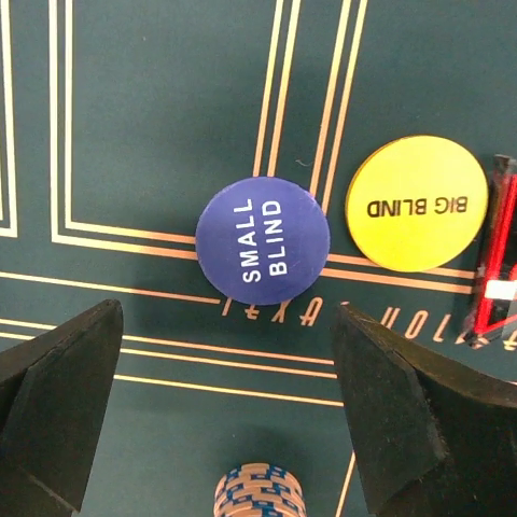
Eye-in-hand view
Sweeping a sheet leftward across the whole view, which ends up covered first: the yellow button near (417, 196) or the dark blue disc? the yellow button
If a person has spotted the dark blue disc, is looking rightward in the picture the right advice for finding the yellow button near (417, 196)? yes
